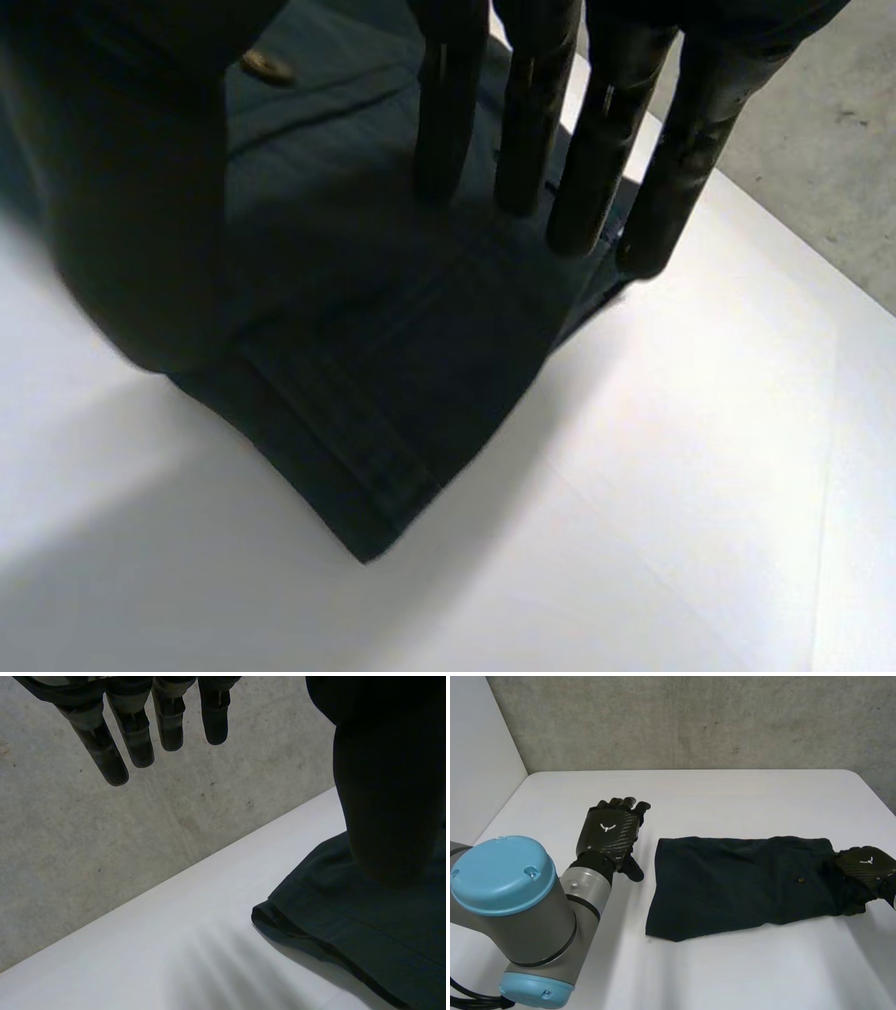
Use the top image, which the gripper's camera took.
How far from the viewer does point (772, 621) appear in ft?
0.866

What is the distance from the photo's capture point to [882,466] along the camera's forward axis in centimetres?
36.1

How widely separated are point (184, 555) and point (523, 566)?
129 mm

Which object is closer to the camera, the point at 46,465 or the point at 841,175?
the point at 46,465

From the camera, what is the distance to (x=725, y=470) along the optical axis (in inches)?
11.87

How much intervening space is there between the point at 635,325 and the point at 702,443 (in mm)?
77

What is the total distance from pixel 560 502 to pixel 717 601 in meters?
0.091

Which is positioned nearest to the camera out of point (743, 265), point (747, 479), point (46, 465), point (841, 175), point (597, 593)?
point (46, 465)

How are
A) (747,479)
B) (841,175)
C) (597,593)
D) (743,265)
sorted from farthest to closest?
1. (841,175)
2. (743,265)
3. (747,479)
4. (597,593)

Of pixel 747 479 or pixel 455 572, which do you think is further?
pixel 747 479

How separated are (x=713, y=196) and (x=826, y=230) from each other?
0.515ft

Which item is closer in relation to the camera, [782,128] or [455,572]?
[455,572]

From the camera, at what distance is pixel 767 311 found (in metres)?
0.400

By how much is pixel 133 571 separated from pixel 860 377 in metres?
0.469

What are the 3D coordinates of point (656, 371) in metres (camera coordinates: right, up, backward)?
(0.123, -0.023, -0.318)

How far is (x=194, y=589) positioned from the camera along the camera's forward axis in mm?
174

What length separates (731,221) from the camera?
48.8 cm

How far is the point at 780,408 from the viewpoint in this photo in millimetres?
342

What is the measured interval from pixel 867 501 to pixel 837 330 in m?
0.164

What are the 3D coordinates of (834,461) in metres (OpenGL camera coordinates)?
(0.246, -0.082, -0.343)

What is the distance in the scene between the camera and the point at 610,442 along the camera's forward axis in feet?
0.913

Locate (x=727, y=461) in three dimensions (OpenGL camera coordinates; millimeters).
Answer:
(159, -72, -306)

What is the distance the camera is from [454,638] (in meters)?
0.200
